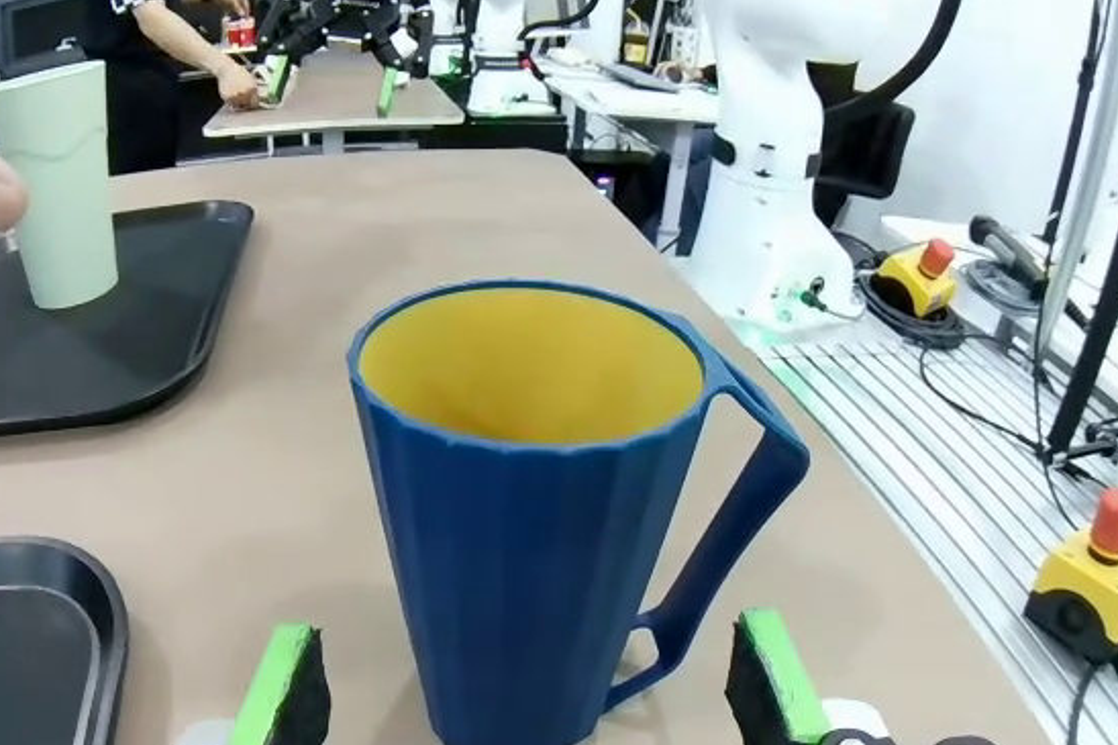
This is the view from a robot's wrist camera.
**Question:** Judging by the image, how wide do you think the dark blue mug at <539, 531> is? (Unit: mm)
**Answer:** 98 millimeters

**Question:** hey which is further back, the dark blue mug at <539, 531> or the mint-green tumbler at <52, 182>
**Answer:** the mint-green tumbler

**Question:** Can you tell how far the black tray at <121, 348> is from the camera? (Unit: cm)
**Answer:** 37.6 centimeters

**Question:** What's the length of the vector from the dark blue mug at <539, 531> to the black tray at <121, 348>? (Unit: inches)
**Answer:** 13.4 inches

